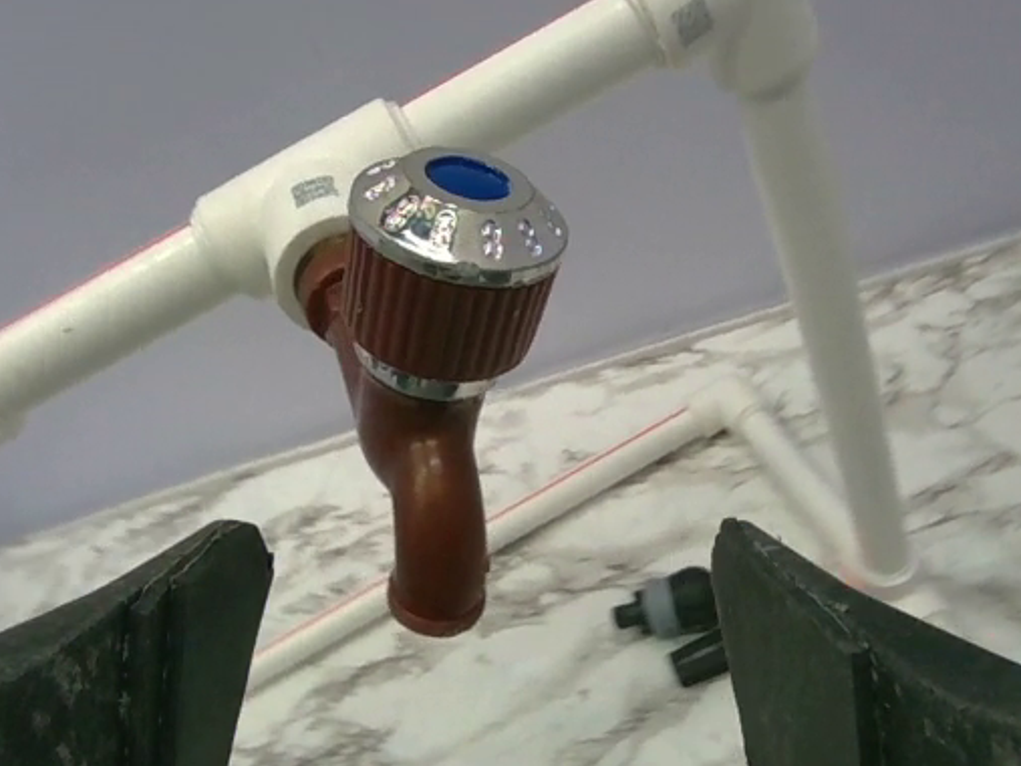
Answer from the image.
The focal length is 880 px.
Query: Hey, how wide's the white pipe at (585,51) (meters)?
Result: 0.024 meters
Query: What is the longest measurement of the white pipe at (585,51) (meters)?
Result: 0.068 meters.
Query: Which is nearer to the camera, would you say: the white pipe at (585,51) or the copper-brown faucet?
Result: Should be the copper-brown faucet.
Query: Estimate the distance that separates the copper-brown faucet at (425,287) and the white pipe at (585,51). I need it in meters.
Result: About 0.133 meters, straight-line.
